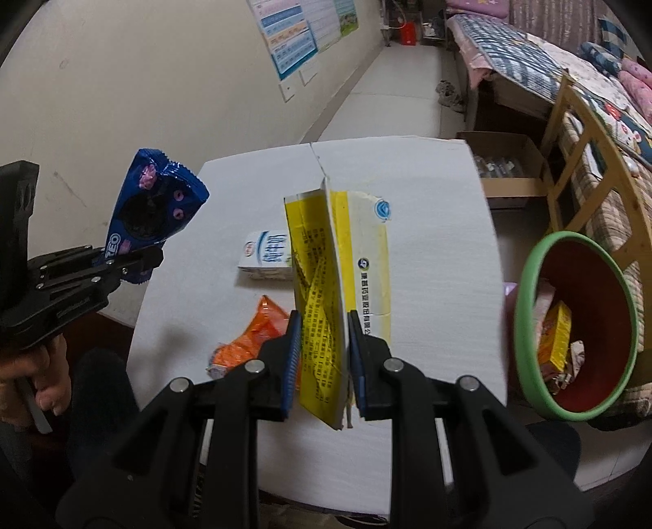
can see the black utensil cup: no
table (x, y): (428, 195)
pixel of the flattened yellow carton: (338, 277)
the bin seen at (526, 293) camera range: 198 mm
camera depth of pixel (197, 271): 357 mm
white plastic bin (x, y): white plastic bin not visible
